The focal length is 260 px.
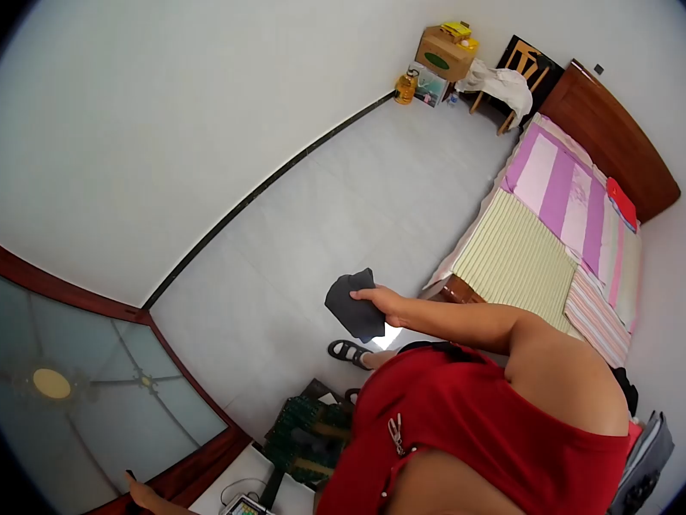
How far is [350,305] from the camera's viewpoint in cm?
53.9

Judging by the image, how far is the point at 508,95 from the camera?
158.5 cm

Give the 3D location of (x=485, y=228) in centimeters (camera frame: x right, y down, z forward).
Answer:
(77.2, -15.2, 127.8)

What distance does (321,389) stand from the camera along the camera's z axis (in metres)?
1.18

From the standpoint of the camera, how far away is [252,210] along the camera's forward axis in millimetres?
1592

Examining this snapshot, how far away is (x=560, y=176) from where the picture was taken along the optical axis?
4.855 ft

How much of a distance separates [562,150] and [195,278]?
3.05m

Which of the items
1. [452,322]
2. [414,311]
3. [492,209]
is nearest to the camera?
[452,322]

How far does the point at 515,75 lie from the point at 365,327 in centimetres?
248.4

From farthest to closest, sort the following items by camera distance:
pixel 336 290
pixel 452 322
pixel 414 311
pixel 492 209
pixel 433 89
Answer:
pixel 433 89
pixel 492 209
pixel 336 290
pixel 414 311
pixel 452 322

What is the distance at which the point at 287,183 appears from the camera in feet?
5.47

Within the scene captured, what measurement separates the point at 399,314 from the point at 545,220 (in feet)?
4.97

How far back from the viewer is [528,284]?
1.21 m

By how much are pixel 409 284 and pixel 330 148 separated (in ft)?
3.60

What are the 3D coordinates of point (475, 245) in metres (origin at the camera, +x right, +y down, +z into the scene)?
(0.683, -0.057, 1.244)

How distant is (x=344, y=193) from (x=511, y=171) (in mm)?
1173

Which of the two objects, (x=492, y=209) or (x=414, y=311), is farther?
(x=492, y=209)

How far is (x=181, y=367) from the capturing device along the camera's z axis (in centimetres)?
118.5

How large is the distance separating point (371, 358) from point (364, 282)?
0.81m

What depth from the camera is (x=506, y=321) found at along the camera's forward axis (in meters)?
0.35

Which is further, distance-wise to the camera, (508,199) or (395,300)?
(508,199)

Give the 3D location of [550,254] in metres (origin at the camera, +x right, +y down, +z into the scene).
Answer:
(1.290, 0.002, 1.268)

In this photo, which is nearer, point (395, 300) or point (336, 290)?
point (395, 300)
